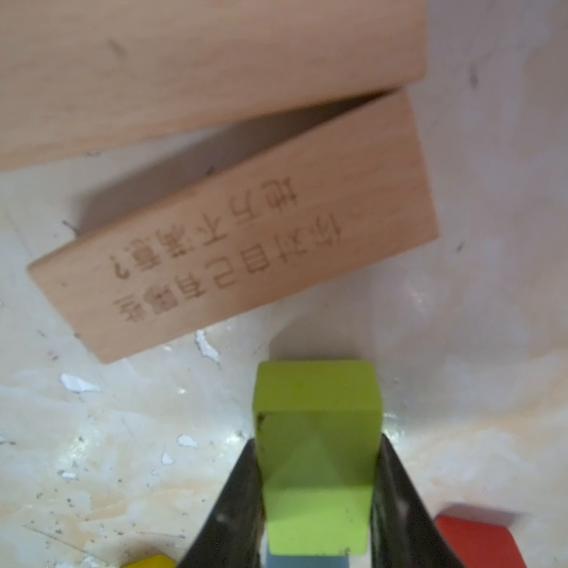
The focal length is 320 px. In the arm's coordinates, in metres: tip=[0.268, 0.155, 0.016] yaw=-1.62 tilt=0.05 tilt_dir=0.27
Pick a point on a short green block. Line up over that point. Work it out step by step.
Short green block: at (319, 407)
Going straight down, the gripper lands at: (316, 457)
Gap right in the picture ≈ 0.001 m
Gap up in the picture ≈ 0.028 m
Picture right, in the arm's axes = (cos(yaw), sin(yaw)) = (cos(-1.62), sin(-1.62)) = (-0.049, -0.999)
Picture up, in the arm's axes = (-sin(yaw), cos(yaw)) = (0.999, -0.049)
Move = gap right · picture right + gap up · picture up = 0.001 · (-0.049, -0.999) + 0.028 · (0.999, -0.049) = (0.028, -0.002) m
Target = tip + move = (0.268, 0.155) + (0.028, -0.002) = (0.296, 0.153) m
Length of the move = √(0.028² + (-0.002)²) = 0.028 m
Lined up before moving (within 0.02 m)? 0.028 ≥ 0.02, so no
